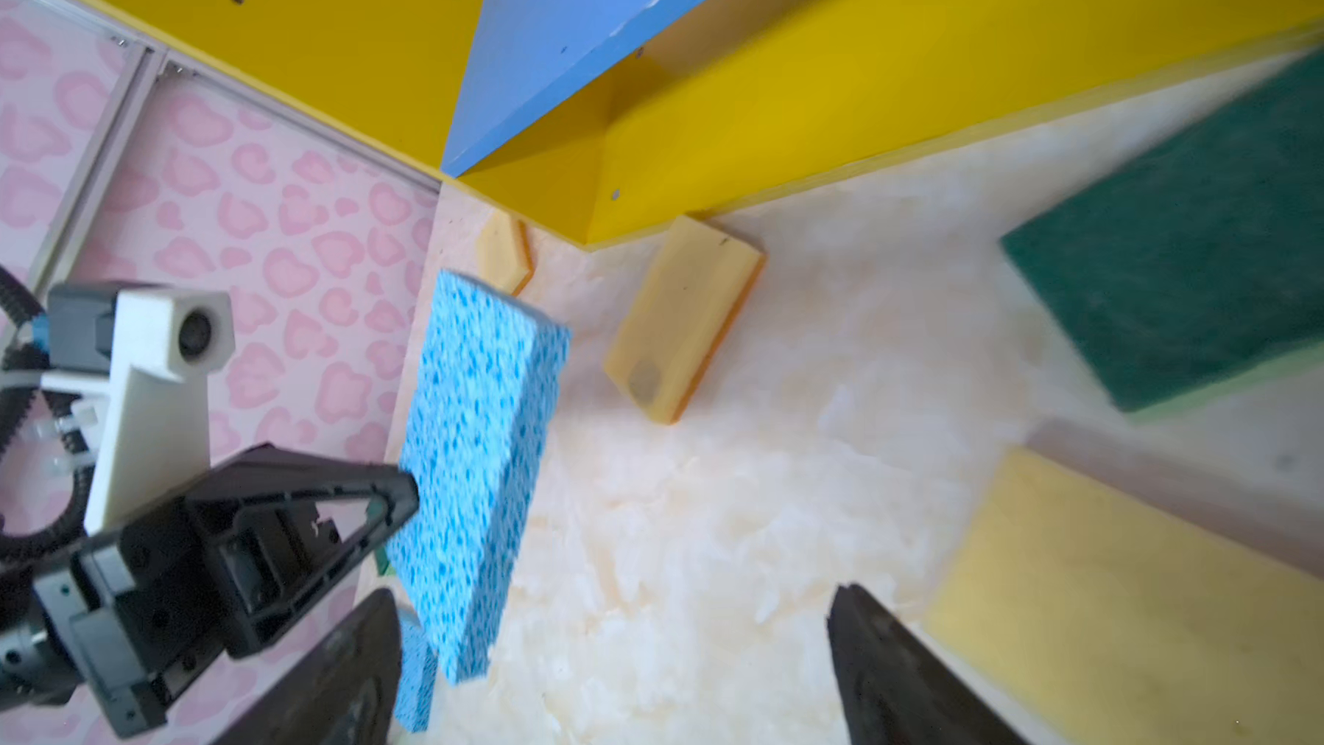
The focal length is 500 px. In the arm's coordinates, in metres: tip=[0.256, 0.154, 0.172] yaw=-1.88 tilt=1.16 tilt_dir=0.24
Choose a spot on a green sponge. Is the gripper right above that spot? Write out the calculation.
Green sponge: pixel (1174, 264)
Where the gripper would land: (929, 594)
Error right in the image ≈ 0.097 m
Error up in the image ≈ 0.088 m
Image right, in the arm's axes = (cos(yaw), sin(yaw)) = (cos(-1.88), sin(-1.88)) = (-0.304, -0.953)
Image up, in the arm's axes = (-sin(yaw), cos(yaw)) = (0.953, -0.304)
Move = error right × image right + error up × image up = 0.097 × (-0.304, -0.953) + 0.088 × (0.953, -0.304) = (0.054, -0.119) m
Target = tip + move = (0.256, 0.154) + (0.054, -0.119) = (0.310, 0.035) m
Distance to move = √(0.054² + (-0.119)²) = 0.131 m
Lined up (within 0.02 m)? 0.131 ≥ 0.02, so no
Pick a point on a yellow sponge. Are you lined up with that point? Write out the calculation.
Yellow sponge: pixel (702, 270)
Where the gripper would land: (929, 594)
Error right in the image ≈ -0.076 m
Error up in the image ≈ 0.164 m
Image right, in the arm's axes = (cos(yaw), sin(yaw)) = (cos(-1.88), sin(-1.88)) = (-0.304, -0.953)
Image up, in the arm's axes = (-sin(yaw), cos(yaw)) = (0.953, -0.304)
Move = error right × image right + error up × image up = -0.076 × (-0.304, -0.953) + 0.164 × (0.953, -0.304) = (0.179, 0.023) m
Target = tip + move = (0.256, 0.154) + (0.179, 0.023) = (0.435, 0.177) m
Distance to move = √(0.179² + 0.023²) = 0.180 m
Lined up (within 0.02 m)? 0.180 ≥ 0.02, so no
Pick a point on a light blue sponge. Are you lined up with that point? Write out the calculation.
Light blue sponge: pixel (496, 351)
Where the gripper would land: (929, 594)
Error right in the image ≈ -0.057 m
Error up in the image ≈ 0.070 m
Image right, in the arm's axes = (cos(yaw), sin(yaw)) = (cos(-1.88), sin(-1.88)) = (-0.304, -0.953)
Image up, in the arm's axes = (-sin(yaw), cos(yaw)) = (0.953, -0.304)
Move = error right × image right + error up × image up = -0.057 × (-0.304, -0.953) + 0.070 × (0.953, -0.304) = (0.084, 0.033) m
Target = tip + move = (0.256, 0.154) + (0.084, 0.033) = (0.340, 0.187) m
Distance to move = √(0.084² + 0.033²) = 0.090 m
Lined up (within 0.02 m)? 0.090 ≥ 0.02, so no
